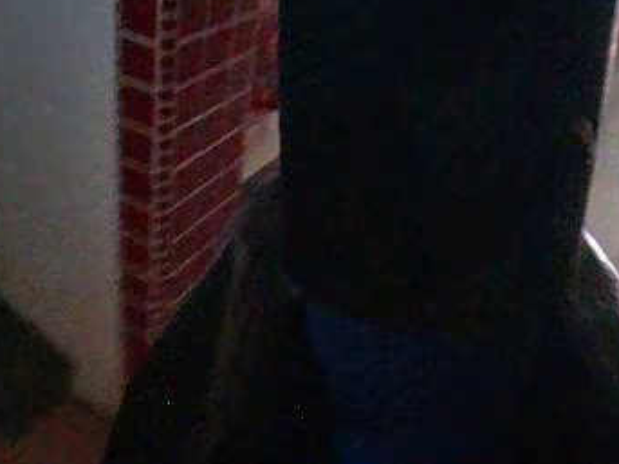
1. For pixel x=103, y=51 and pixel x=219, y=159, which is farther from the camera?
Pixel x=219, y=159.
2. How far from the camera would you say pixel x=244, y=266 is?
~6.9 cm.
3. Of pixel x=470, y=450 and pixel x=98, y=192, which one is farther from the camera?
Pixel x=98, y=192.
4. How far back from the lens is pixel x=360, y=336?
~6.6 cm.
